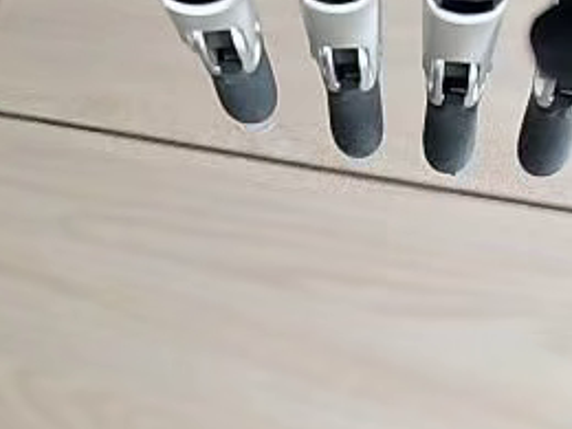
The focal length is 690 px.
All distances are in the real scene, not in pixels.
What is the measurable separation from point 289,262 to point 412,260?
0.328 feet

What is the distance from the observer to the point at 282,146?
574mm

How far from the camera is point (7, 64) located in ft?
2.57

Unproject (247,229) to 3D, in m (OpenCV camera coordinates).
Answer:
(-0.030, 0.014, 0.570)

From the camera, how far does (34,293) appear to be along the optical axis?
640 mm

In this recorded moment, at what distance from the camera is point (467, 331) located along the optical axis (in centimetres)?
44.9

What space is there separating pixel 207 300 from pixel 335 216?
0.396ft

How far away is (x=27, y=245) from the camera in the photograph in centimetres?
66.9

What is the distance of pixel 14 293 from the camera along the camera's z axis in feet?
2.13

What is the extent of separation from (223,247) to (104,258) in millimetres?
114

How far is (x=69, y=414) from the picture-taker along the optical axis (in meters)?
0.57

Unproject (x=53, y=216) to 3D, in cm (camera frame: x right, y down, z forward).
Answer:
(-20.3, 0.7, 67.0)

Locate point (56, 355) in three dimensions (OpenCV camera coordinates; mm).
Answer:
(-188, 119, 599)

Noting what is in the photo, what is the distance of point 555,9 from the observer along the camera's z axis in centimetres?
6.7

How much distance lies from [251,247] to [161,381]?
126 mm

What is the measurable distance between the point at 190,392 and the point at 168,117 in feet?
0.82

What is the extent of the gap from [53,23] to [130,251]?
0.957 feet

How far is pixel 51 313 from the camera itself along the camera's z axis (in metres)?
0.62
